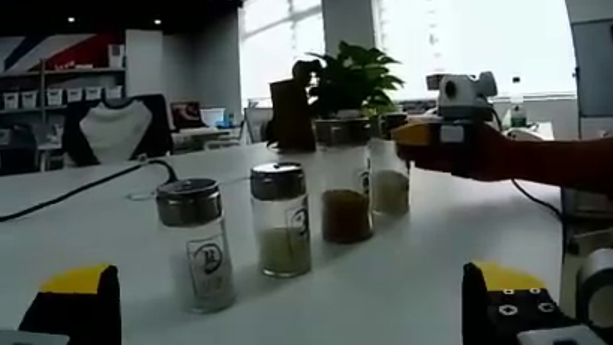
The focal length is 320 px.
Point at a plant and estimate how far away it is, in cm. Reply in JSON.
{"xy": [351, 80], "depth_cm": 101.0}
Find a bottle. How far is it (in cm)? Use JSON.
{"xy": [188, 203], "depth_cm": 17.9}
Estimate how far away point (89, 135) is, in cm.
104.3
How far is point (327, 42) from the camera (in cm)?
314.9
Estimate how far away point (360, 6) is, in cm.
280.3
